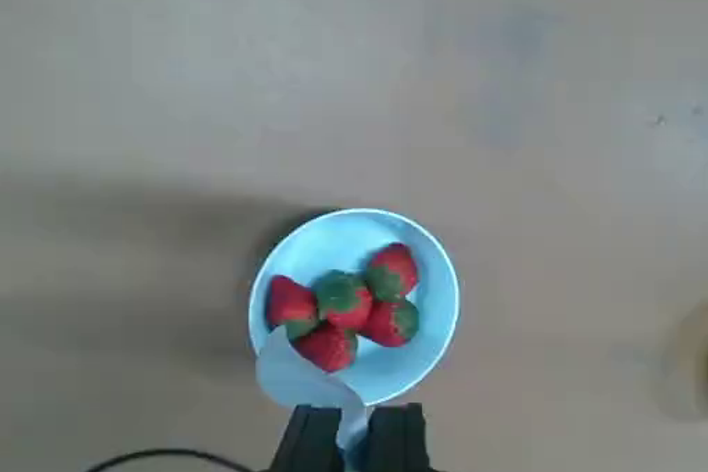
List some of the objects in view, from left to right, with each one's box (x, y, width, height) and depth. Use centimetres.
1. light blue bowl: [248, 208, 212, 197]; 32.4 cm
2. red strawberry: [267, 275, 51, 65]; 30.7 cm
3. red strawberry: [293, 323, 64, 50]; 31.6 cm
4. red strawberry: [314, 271, 58, 59]; 30.2 cm
5. red strawberry: [360, 300, 59, 47]; 31.9 cm
6. red strawberry: [365, 243, 53, 58]; 31.0 cm

